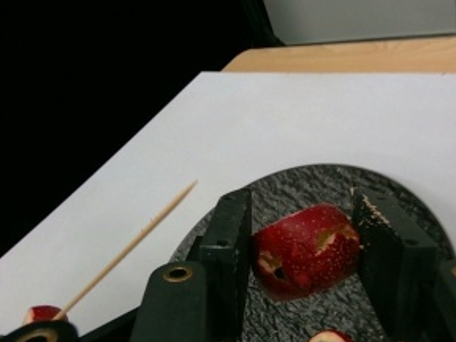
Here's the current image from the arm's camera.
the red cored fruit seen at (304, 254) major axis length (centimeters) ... 2.9
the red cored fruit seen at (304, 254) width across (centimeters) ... 2.1
